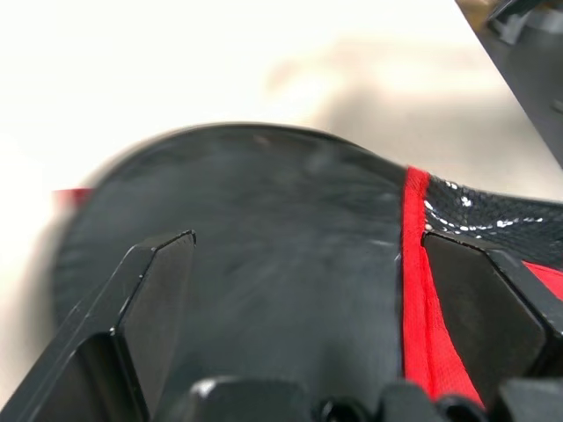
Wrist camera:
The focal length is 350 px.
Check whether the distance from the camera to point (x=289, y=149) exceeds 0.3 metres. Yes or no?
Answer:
no
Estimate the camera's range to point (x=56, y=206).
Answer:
0.178 metres
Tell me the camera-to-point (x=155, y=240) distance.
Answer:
0.085 metres
